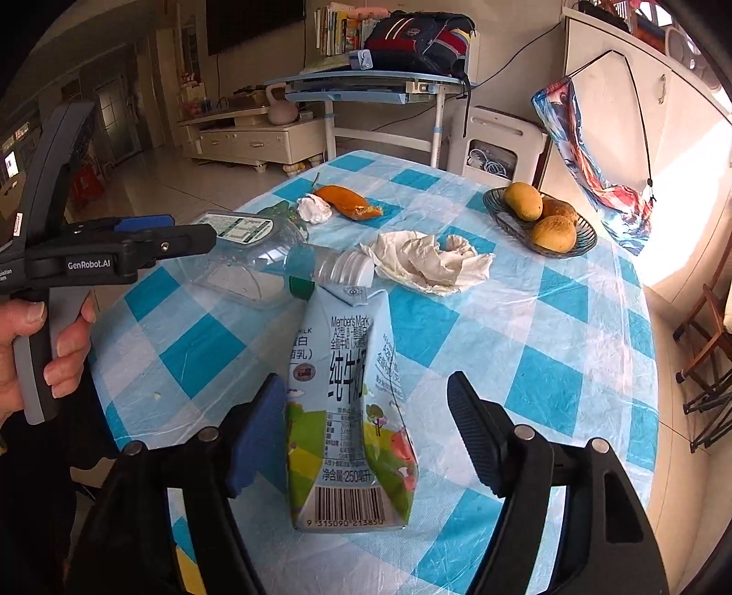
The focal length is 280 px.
Point [225, 208]: less than 500 millimeters from camera?
no
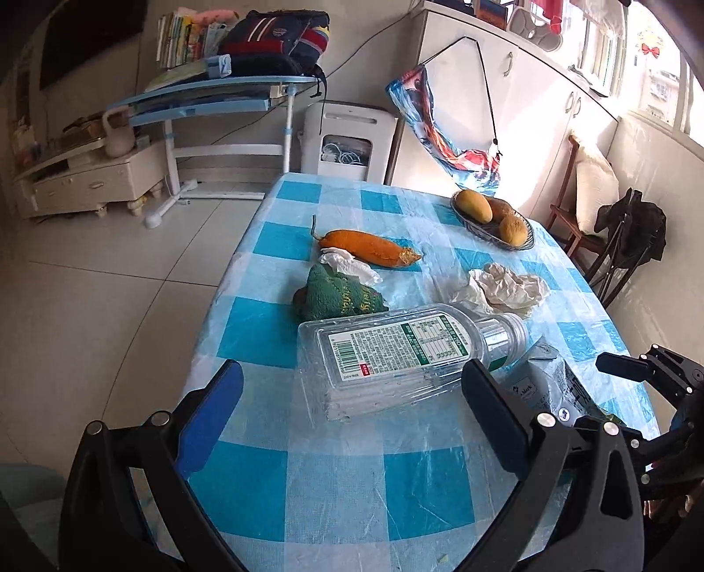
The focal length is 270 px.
Point [141, 394]: less than 1000 millimeters from camera?
yes
